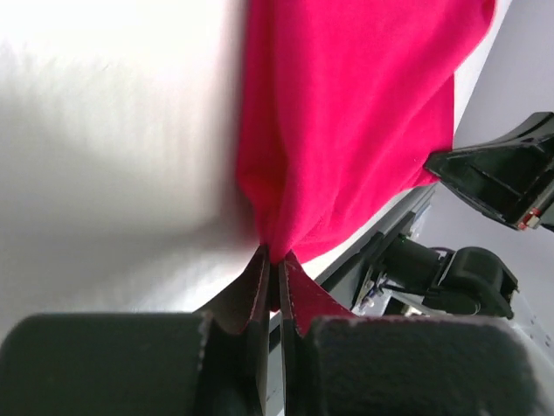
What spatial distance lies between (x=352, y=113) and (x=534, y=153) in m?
0.21

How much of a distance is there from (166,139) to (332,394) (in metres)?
0.09

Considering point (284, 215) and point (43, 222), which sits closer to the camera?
point (43, 222)

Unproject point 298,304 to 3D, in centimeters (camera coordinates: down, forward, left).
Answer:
(2.4, 9.0, -0.5)

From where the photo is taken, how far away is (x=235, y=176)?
5.41 inches

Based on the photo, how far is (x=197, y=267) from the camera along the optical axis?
0.14 meters

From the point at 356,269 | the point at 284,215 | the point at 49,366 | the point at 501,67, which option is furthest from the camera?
the point at 501,67

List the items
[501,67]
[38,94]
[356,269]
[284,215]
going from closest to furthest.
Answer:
[38,94], [284,215], [356,269], [501,67]

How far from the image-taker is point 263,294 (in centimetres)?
10.0

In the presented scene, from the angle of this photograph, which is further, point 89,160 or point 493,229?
point 493,229

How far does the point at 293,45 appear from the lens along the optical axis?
0.12 meters

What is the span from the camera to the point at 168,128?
10.2 centimetres

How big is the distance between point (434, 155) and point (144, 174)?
25.4cm

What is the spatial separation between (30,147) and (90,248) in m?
0.03

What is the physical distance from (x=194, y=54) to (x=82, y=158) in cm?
4.1

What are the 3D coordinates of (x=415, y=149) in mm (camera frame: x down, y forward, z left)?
(-44, 277, -104)

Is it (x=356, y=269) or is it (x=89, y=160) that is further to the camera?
(x=356, y=269)

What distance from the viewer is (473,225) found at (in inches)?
28.43

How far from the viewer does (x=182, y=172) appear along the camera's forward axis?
0.372 ft

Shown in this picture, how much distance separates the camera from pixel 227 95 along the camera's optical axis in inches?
4.60

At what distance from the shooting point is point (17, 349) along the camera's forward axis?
0.04 meters

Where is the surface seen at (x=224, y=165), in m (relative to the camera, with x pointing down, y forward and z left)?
(-0.015, 0.130, 0.020)

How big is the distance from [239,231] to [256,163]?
0.115 ft
